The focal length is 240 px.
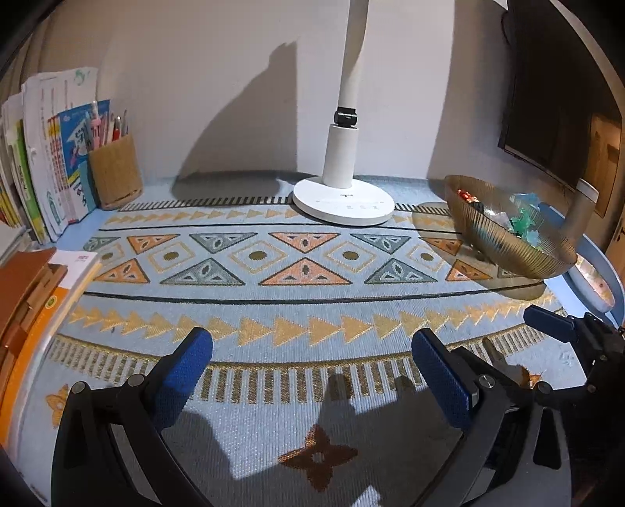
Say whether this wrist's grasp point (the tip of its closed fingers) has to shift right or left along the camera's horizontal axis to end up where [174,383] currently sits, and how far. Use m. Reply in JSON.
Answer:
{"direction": "left", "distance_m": 0.050}

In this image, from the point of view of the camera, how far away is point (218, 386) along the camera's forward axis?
134 mm

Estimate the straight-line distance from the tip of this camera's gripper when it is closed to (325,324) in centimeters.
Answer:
5.8

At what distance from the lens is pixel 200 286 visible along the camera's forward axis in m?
0.20

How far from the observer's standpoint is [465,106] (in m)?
0.34

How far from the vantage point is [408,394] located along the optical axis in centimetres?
13.7

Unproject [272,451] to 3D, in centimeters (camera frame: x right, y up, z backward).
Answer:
(-2.2, -11.0, -10.4)

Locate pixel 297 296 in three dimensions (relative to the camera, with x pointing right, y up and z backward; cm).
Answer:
(-1.1, -3.1, -20.6)

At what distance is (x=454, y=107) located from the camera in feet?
1.14

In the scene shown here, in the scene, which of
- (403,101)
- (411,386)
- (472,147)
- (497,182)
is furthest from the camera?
(497,182)

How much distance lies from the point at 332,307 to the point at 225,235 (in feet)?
0.51

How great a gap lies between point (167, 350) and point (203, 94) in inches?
15.87

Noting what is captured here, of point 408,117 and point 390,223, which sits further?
point 408,117

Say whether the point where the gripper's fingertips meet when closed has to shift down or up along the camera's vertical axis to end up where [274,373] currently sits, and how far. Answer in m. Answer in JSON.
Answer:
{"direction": "down", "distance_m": 0.041}

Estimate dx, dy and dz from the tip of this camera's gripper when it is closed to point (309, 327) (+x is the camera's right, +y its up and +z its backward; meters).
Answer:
(0.000, -0.017, -0.051)

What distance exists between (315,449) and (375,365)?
0.244ft

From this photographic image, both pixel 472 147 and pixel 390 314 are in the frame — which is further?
pixel 472 147

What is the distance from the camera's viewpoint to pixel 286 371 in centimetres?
15.0

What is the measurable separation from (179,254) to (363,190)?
11.45 inches

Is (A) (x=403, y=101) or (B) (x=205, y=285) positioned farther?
(A) (x=403, y=101)

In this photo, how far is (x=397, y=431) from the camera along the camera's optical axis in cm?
11.6

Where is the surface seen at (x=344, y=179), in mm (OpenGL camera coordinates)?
(55, 129, -364)

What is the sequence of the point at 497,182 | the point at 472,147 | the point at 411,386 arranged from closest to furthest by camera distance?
the point at 411,386
the point at 472,147
the point at 497,182

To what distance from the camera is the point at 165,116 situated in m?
0.33

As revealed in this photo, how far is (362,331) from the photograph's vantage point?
0.18 m

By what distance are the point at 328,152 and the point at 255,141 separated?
0.14m

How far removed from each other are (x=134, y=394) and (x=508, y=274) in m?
0.40
